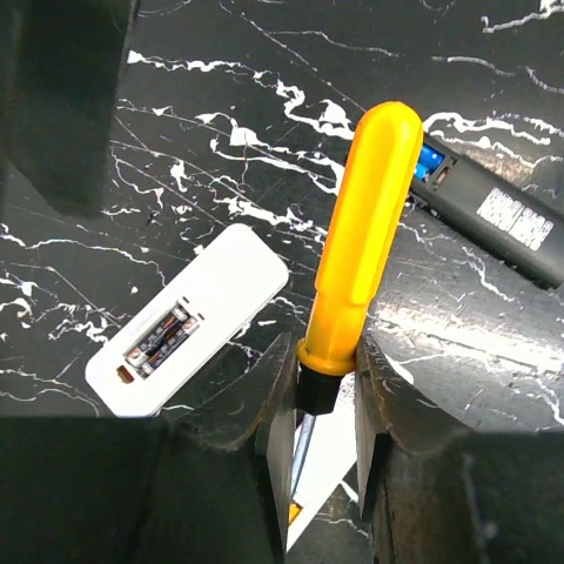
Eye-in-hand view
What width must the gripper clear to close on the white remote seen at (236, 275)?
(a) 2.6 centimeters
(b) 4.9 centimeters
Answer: (b) 4.9 centimeters
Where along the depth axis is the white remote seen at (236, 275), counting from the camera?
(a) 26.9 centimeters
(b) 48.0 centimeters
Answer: (a) 26.9 centimeters
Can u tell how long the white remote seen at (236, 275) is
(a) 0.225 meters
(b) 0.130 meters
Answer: (b) 0.130 meters
